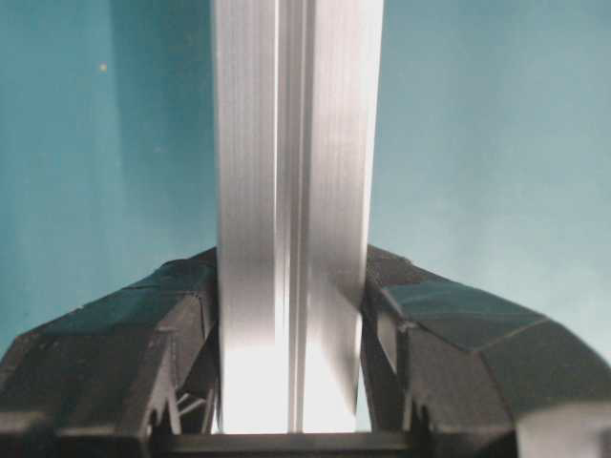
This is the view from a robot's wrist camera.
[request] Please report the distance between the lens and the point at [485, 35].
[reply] Around 26.7 centimeters
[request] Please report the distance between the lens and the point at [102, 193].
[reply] Around 29.3 centimeters
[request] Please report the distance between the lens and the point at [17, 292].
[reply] Around 31.1 centimeters
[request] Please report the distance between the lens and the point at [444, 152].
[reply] Around 28.6 centimeters
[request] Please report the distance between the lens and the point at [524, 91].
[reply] Around 27.5 centimeters
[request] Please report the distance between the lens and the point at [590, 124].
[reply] Around 27.8 centimeters
